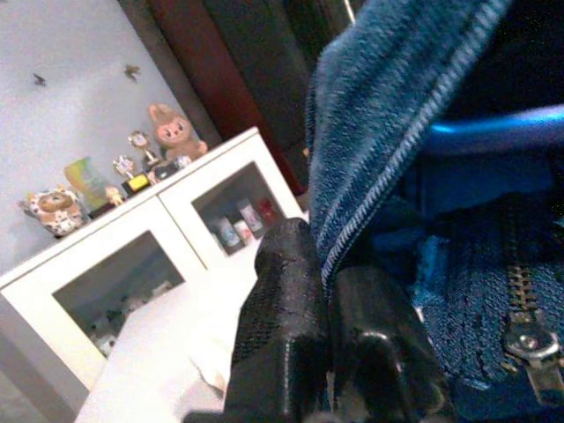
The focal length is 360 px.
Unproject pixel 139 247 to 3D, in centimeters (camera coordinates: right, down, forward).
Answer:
(-36.9, 8.7, 90.5)

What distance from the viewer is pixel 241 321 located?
0.07 m

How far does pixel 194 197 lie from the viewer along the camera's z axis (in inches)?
38.47

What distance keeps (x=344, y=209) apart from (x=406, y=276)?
51mm

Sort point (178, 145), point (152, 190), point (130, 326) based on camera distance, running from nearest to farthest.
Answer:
point (130, 326) < point (152, 190) < point (178, 145)

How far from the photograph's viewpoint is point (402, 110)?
0.207 feet

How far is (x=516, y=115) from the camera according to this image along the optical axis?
67 millimetres

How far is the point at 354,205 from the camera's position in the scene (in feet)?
0.22

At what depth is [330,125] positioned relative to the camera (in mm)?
70

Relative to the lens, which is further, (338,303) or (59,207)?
(59,207)

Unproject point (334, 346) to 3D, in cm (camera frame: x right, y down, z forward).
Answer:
(0.8, 2.3, 6.1)

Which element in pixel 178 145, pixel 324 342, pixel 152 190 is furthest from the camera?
pixel 178 145

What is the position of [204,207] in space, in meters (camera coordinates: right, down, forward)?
(-0.234, -0.014, 1.028)

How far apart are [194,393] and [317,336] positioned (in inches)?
15.30

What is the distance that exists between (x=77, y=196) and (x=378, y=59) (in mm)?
1226

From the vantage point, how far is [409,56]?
62 millimetres

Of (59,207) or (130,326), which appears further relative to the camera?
(59,207)

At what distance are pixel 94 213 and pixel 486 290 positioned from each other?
3.868 ft

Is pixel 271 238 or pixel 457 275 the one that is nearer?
pixel 271 238

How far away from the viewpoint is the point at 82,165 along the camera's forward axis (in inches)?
42.56

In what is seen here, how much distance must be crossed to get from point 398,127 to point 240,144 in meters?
1.02

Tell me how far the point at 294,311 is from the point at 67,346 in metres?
0.95

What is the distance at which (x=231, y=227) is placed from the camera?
3.608 ft
